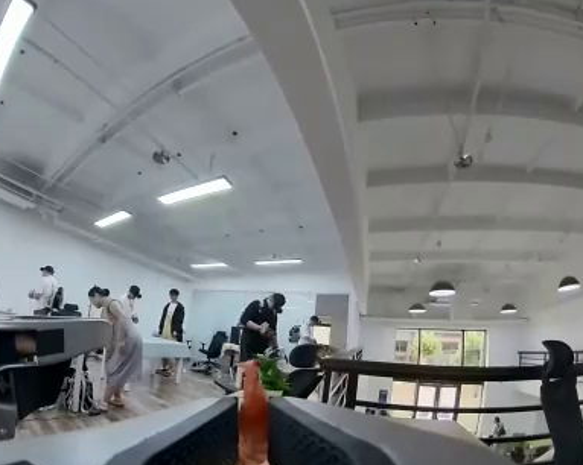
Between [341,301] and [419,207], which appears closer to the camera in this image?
[419,207]

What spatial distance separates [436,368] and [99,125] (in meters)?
4.60

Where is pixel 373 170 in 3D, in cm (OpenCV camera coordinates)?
(140.7, -107.6, 401.9)

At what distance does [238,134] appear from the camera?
3.37 meters

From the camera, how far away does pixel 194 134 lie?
3.30 meters

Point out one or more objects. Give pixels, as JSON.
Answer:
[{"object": "orange-red shrimp", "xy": [254, 417]}]

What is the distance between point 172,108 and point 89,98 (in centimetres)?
114.1

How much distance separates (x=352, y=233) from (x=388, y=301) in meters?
6.34

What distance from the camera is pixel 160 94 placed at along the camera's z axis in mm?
2449

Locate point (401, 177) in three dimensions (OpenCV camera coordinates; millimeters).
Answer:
(1899, -1003, 4010)

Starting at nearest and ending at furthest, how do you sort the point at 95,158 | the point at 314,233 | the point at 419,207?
the point at 95,158 → the point at 419,207 → the point at 314,233

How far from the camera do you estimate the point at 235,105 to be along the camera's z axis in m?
2.90

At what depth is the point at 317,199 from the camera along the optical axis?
4836mm

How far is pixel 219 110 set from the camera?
295.5 centimetres

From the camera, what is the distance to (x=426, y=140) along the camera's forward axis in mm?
3267

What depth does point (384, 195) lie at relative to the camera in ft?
14.84

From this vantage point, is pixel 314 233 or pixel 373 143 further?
pixel 314 233

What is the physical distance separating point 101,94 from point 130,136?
999 mm
